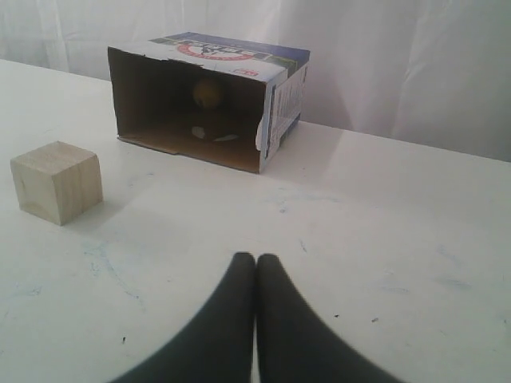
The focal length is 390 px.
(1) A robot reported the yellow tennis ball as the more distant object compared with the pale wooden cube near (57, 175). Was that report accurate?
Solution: yes
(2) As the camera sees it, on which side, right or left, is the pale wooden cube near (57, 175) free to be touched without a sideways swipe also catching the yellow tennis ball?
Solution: left
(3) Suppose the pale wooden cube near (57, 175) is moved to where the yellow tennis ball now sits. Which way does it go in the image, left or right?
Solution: right
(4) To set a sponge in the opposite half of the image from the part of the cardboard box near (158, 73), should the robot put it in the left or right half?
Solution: right
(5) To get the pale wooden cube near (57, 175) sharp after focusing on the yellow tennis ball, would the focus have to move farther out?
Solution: no
